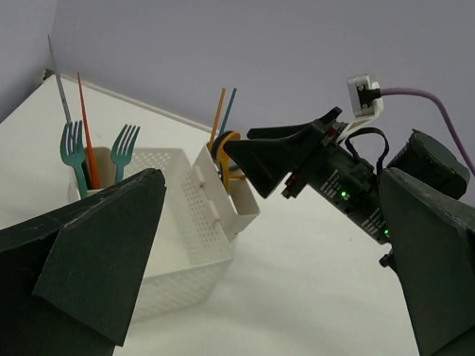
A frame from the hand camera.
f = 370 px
[INFO] jaw tip to the perforated container at (193, 251) distance (centimetres): 41.6
[INFO] the teal fork at (122, 152) along-axis distance ahead of gripper (centimetres): 14.8
[INFO] the teal fork at (122, 152) left or right of hand: left
